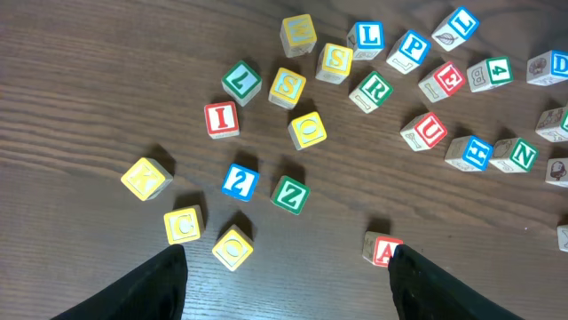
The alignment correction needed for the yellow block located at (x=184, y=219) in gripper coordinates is 10 cm left and 10 cm down.
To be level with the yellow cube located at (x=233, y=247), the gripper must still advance 14 cm.
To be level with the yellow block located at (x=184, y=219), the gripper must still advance 15 cm.
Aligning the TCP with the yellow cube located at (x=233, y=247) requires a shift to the left.
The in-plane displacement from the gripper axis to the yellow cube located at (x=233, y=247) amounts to 5 cm left and 12 cm down.
